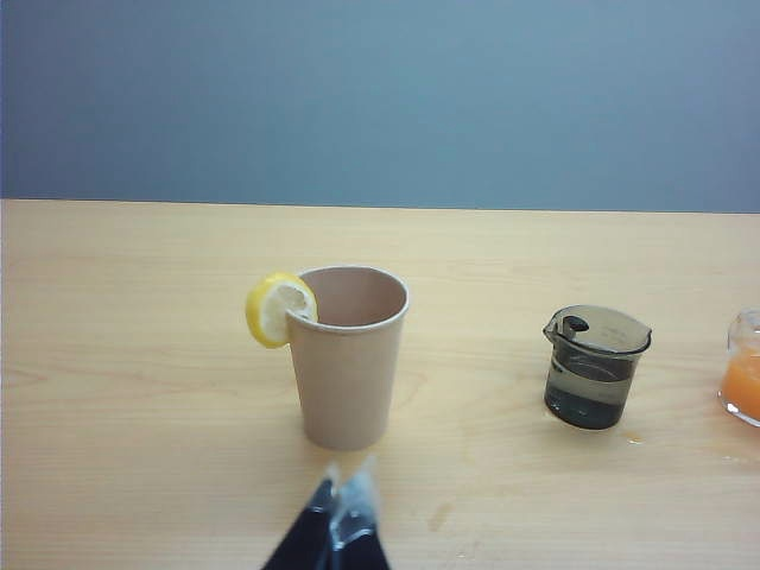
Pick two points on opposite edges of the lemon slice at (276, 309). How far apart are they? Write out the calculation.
Actual span ≈ 4.0 cm
Endpoints: (249, 331), (307, 285)
Apparent span = √((307 − 249)² + (331 − 285)²) = 74 px
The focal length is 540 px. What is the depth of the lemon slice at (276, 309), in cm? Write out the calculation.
Distance = focal length × actual span / apparent span = 540 × 4.0 / 74 = 29.2 cm
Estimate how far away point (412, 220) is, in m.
0.683
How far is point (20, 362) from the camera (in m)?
0.393
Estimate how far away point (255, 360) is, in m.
0.403
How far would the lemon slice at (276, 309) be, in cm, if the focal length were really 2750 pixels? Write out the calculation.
Distance = focal length × actual span / apparent span = 2750 × 4.0 / 74 = 148.6 cm
